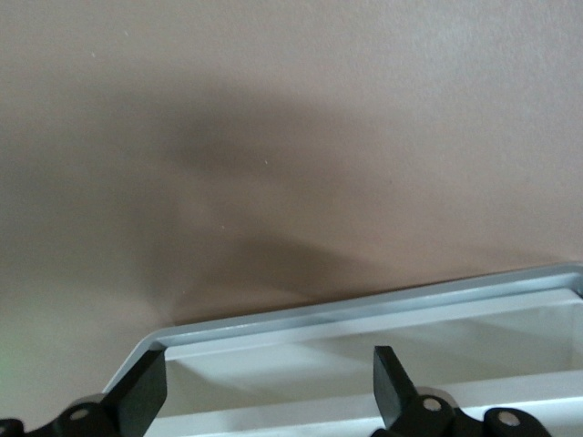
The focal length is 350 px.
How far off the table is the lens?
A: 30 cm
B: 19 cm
B
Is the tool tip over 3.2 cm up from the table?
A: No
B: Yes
B
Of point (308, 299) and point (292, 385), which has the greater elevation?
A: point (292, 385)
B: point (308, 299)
A
